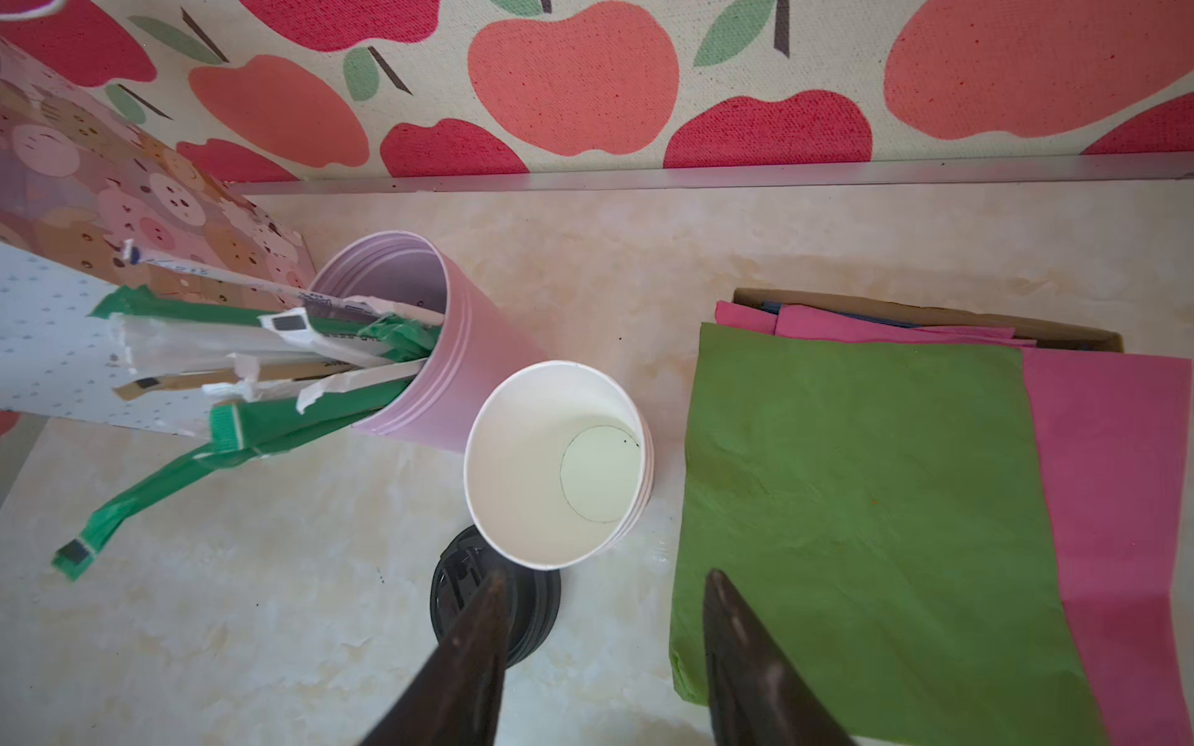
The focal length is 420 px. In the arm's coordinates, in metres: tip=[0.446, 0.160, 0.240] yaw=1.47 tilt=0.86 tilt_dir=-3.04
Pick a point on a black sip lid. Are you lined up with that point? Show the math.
Black sip lid: at (536, 607)
Spot straight below the gripper: (672, 548)
Gap right in the picture ≈ -0.092 m
Gap up in the picture ≈ -0.033 m
Picture right, in the arm's axes = (cos(yaw), sin(yaw)) = (cos(1.47), sin(1.47)) = (0.101, 0.995)
Picture up, in the arm's axes = (-sin(yaw), cos(yaw)) = (-0.995, 0.101)
Move = gap right × picture right + gap up × picture up = -0.092 × (0.101, 0.995) + (-0.033) × (-0.995, 0.101) = (0.024, -0.095) m
Target = tip + move = (0.446, 0.160) + (0.024, -0.095) = (0.470, 0.065) m
Distance to move = √(0.024² + (-0.095)²) = 0.098 m
Lined up (within 0.02 m)? 0.098 ≥ 0.02, so no
